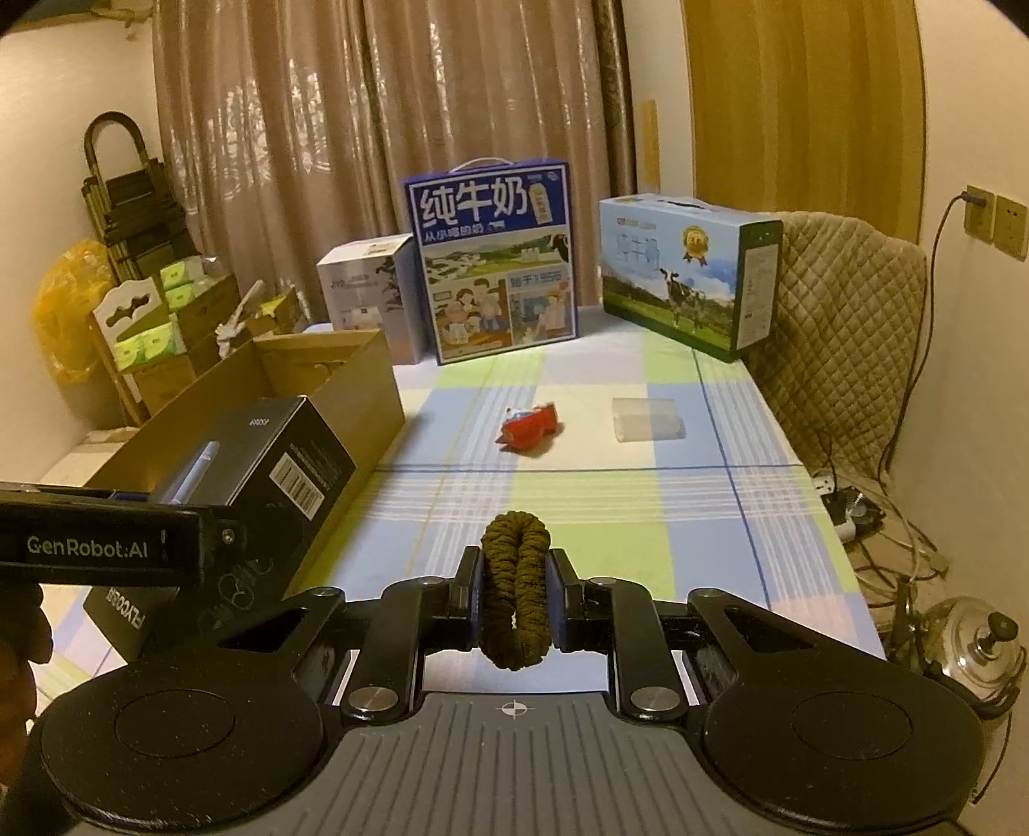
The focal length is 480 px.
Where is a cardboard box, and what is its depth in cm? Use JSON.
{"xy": [687, 268], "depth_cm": 62.6}
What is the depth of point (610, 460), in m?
0.503
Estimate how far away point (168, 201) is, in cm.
152.0
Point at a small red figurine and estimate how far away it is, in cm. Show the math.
Pixel: (523, 427)
Opposite edges: (523, 410), (530, 450)
Size in the image = √((530 - 523)² + (450 - 410)²) = 41 px
Actual size ≈ 4.4 cm
Depth = focal length × actual size / size in the image = 480 × 4.4 / 41 = 51.5 cm
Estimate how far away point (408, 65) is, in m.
1.248
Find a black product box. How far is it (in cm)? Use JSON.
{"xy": [273, 462], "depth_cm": 16.6}
